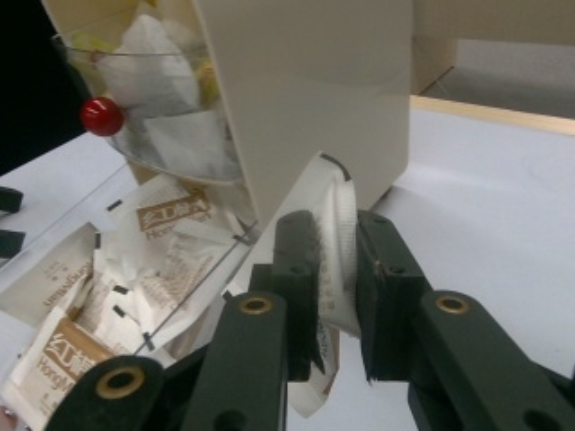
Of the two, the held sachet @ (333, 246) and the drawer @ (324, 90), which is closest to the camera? held sachet
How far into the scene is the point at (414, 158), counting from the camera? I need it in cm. 34.0
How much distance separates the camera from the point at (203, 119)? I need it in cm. 15.3
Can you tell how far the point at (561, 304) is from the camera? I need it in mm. 213
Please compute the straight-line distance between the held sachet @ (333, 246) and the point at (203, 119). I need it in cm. 8.5
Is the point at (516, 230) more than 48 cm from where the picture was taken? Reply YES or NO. NO
